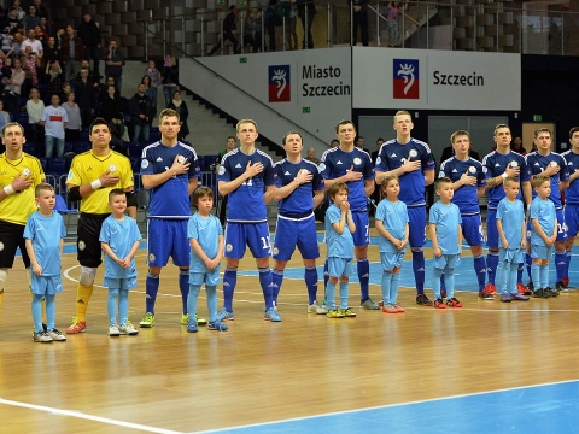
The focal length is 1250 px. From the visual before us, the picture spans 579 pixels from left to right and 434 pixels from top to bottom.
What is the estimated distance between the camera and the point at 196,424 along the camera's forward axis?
8.89 metres

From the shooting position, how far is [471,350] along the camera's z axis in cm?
1225

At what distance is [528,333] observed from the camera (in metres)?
13.4

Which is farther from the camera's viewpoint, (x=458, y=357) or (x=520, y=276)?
(x=520, y=276)

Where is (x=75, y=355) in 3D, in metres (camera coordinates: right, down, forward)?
(-2.08, 1.34, 12.17)

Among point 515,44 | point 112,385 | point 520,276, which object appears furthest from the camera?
point 515,44

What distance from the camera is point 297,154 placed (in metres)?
14.9

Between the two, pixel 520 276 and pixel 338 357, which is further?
pixel 520 276

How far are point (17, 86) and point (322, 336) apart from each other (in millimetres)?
19110

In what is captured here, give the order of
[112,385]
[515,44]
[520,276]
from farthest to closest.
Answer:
[515,44]
[520,276]
[112,385]

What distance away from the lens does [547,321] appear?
14.4 m

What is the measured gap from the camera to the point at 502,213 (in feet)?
53.9

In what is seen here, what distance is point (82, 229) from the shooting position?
13.7m

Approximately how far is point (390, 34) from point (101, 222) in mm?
21253

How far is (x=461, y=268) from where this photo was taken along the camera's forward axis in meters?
21.3

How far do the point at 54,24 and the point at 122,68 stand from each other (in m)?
5.06

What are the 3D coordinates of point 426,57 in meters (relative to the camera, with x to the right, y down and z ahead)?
(3.80, -4.43, 34.59)

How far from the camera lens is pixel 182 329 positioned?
45.8ft

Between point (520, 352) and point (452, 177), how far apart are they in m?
4.97

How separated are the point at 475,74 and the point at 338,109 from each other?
473 centimetres

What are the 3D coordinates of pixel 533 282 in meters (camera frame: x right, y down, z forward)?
(3.32, 0.89, 16.94)

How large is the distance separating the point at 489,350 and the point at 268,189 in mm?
3653

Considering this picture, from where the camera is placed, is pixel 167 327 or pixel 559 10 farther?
pixel 559 10
